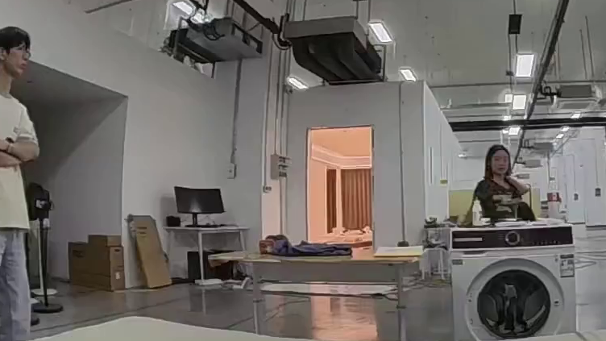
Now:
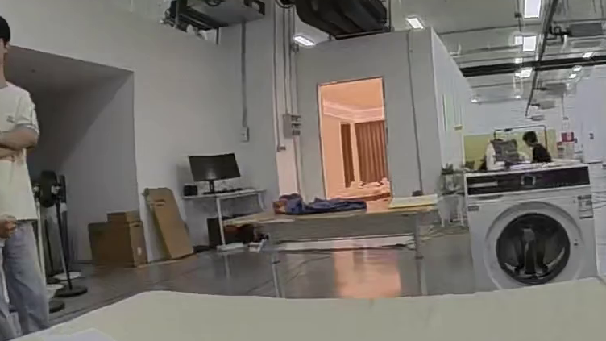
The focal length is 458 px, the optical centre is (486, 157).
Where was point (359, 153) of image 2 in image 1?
[343, 200]
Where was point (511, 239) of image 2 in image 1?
[492, 294]
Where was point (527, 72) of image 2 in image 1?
[515, 130]
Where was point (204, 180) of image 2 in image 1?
[187, 213]
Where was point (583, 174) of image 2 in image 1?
[566, 234]
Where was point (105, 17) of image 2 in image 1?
[105, 38]
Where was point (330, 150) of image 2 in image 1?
[316, 194]
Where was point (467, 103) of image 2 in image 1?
[454, 158]
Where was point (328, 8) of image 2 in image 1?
[324, 53]
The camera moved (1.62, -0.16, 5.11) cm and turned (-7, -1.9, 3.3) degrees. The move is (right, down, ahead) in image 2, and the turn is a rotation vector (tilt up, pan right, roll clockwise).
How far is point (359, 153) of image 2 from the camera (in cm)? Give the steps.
Same point in image 1: (343, 200)
Lens distortion: small
Without the rotation = (343, 200) rotated by (7, 1.9, -3.3) degrees = (361, 151)
Shift in x = 361 - 359 = 2 px, too small to triangulate
Estimated depth ≈ 781.5 cm
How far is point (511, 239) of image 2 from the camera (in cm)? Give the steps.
Same point in image 1: (492, 294)
Lens distortion: small
Without the rotation = (492, 294) rotated by (7, 1.9, -3.3) degrees = (513, 234)
Shift in y = 234 - 239 = -5 px, too small to triangulate
Estimated depth ≈ 216.1 cm
